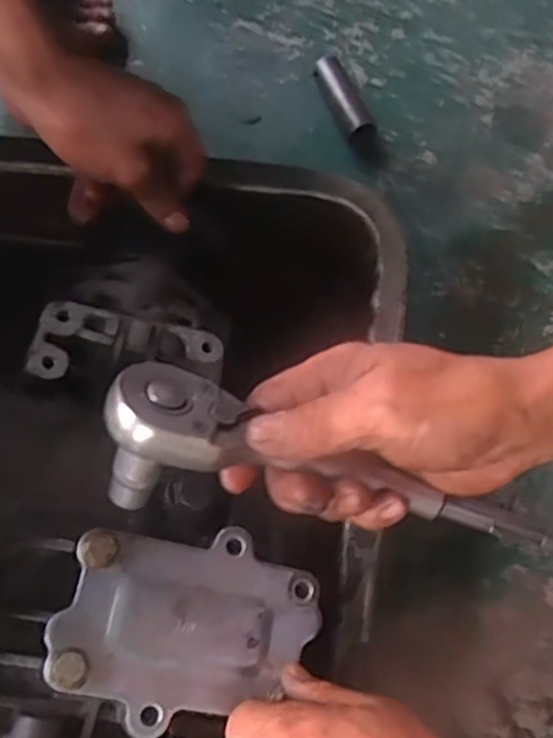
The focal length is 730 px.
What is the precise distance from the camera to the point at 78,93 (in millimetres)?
386

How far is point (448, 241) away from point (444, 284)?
41 millimetres

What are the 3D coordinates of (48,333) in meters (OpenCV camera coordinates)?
(-0.128, -0.019, 0.424)

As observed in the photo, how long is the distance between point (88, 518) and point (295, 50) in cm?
49.4

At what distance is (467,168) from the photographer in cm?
63.0

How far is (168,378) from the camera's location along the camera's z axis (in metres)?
0.299

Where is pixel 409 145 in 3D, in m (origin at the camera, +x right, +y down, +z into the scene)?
(0.118, -0.195, 0.643)

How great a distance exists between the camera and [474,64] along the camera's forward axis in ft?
2.186

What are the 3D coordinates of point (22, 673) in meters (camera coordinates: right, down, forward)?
(-0.115, 0.140, 0.332)

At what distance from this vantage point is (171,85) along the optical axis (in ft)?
2.232

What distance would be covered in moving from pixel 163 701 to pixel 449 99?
54.7 cm

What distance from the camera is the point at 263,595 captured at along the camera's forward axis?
1.184ft

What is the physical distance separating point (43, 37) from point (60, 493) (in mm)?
221

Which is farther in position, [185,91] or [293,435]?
[185,91]

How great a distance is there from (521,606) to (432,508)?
0.222m

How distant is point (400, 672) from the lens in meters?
0.481

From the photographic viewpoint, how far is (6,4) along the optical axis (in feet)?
1.160

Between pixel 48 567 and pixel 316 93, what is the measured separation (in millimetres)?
479

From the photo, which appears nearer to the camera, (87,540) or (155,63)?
(87,540)

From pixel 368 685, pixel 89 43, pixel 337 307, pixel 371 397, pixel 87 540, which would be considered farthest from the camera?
pixel 89 43

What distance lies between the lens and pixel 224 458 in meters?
0.292

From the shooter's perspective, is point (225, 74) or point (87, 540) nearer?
point (87, 540)

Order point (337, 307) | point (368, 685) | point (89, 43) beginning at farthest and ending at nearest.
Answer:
1. point (89, 43)
2. point (337, 307)
3. point (368, 685)
